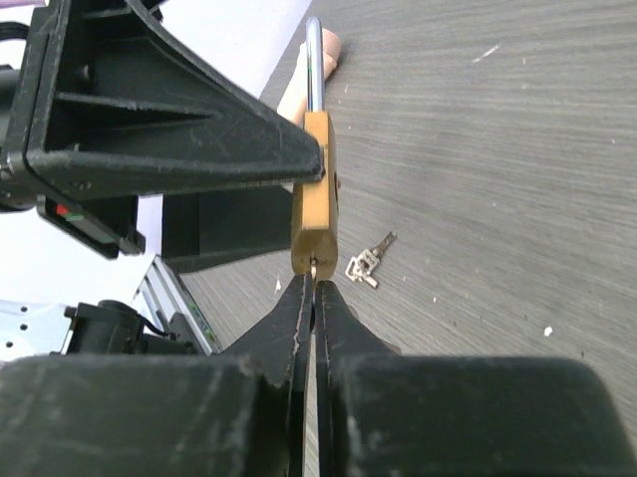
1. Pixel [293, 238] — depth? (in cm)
13.7 centimetres.
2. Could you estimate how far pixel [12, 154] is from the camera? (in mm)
119 millimetres.
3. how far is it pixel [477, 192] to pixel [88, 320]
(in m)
0.392 metres.
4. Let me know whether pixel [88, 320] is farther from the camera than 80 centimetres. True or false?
False.
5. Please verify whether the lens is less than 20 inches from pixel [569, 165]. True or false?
True.
